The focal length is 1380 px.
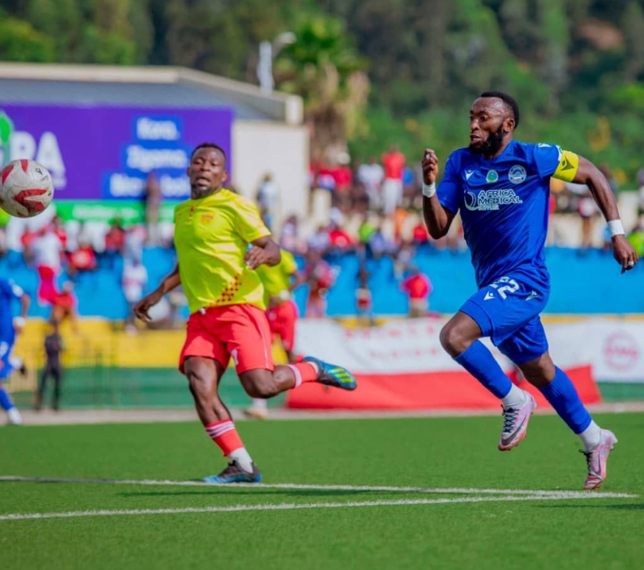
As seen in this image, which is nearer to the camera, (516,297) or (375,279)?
(516,297)

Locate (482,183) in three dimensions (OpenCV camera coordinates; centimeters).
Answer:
(92, -58, 789)

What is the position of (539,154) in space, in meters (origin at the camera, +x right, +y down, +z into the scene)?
(1.23, -0.74, 7.82)

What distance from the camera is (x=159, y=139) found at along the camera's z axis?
32295mm

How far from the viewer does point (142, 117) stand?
106ft

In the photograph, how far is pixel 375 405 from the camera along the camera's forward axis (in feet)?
59.3

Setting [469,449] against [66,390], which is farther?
[66,390]

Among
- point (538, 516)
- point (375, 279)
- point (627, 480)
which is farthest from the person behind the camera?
point (375, 279)

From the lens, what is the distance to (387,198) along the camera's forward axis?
114 feet

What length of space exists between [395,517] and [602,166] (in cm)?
2430

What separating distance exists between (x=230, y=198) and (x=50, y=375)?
1012 centimetres

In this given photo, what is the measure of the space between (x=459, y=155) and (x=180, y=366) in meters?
2.28

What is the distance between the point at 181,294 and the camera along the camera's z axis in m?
26.6

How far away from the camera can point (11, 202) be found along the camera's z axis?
9.19m

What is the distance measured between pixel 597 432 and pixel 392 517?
1771 millimetres

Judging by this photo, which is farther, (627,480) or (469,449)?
(469,449)

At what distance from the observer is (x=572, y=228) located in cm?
3563

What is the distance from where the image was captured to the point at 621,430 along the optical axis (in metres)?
13.5

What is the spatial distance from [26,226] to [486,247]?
21552 mm

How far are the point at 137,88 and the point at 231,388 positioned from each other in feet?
66.1

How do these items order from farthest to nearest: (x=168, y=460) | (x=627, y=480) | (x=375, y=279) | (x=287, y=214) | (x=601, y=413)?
(x=287, y=214) → (x=375, y=279) → (x=601, y=413) → (x=168, y=460) → (x=627, y=480)

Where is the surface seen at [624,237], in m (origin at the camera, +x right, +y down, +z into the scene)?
(1.68, -0.27, 7.66)

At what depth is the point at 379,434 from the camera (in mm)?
13405
